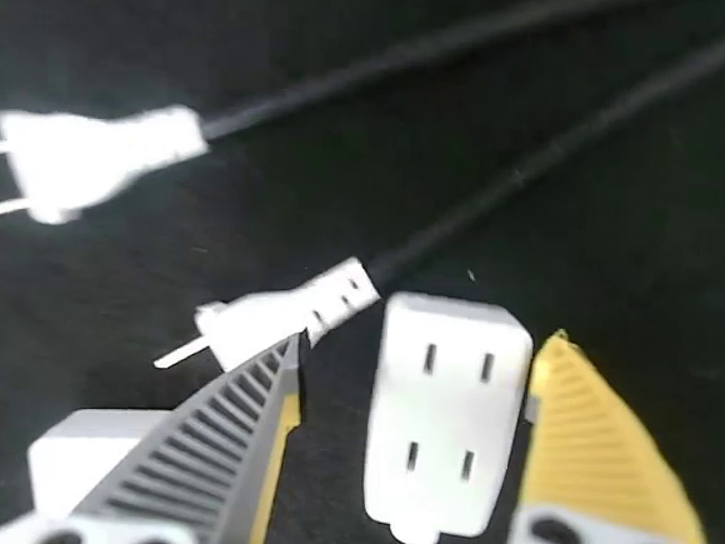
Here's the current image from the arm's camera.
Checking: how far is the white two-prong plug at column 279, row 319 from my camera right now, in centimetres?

Roughly 14.0 centimetres.

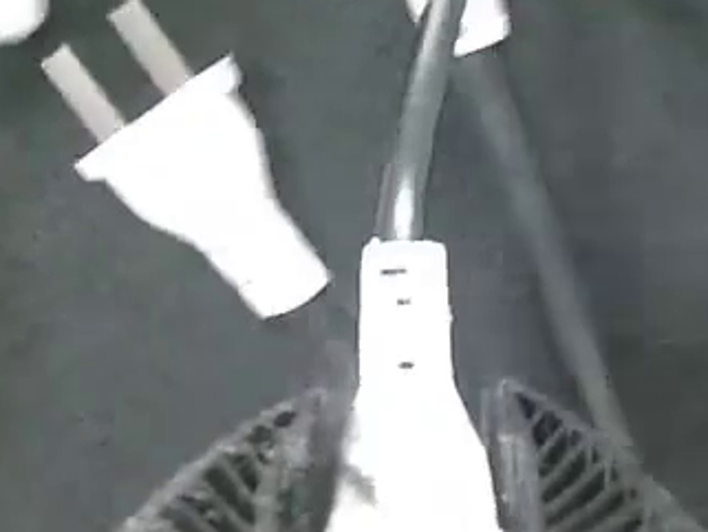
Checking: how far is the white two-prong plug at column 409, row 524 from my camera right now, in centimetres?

Roughly 11.3 centimetres.

